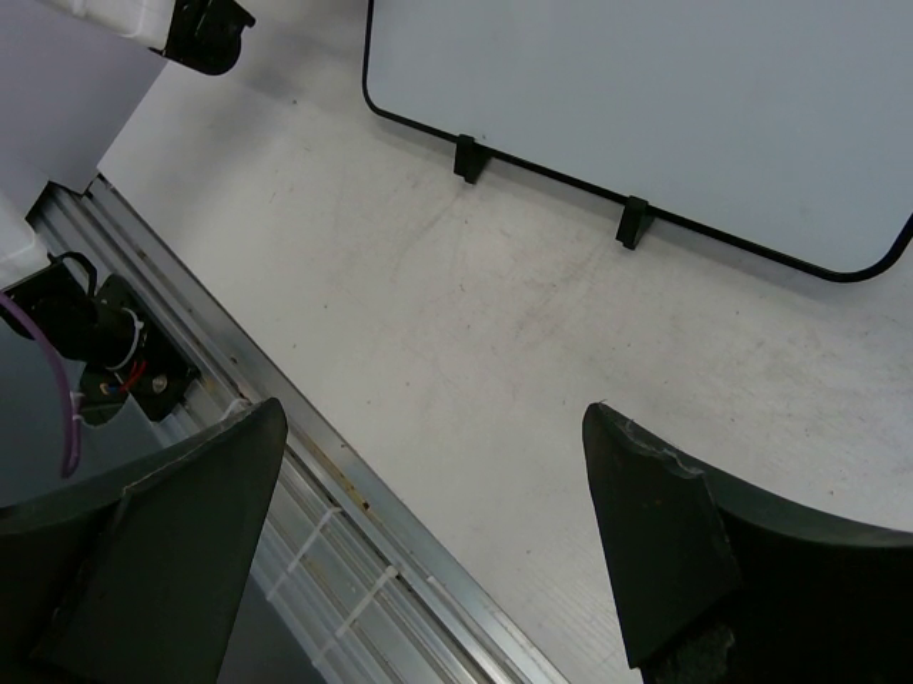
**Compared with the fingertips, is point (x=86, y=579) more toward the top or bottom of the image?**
bottom

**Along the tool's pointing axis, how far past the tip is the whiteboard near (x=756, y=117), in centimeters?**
22 centimeters

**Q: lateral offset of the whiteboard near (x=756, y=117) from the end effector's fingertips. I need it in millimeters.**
right by 174 millimeters

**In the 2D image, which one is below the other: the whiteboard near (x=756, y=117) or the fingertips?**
the fingertips

